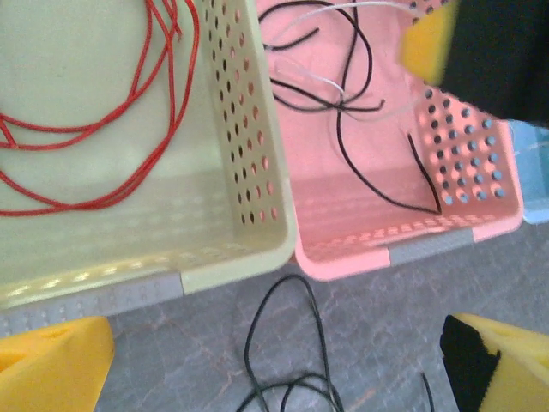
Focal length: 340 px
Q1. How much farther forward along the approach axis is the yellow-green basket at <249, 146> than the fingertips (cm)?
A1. Around 14.1 cm forward.

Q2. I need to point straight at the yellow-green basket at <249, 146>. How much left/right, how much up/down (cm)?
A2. Approximately 1.7 cm to the left and 1.3 cm up.

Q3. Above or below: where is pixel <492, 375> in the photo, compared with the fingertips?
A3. Pixel <492, 375> appears below the fingertips in the photo.

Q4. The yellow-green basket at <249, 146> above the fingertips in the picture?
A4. Yes.

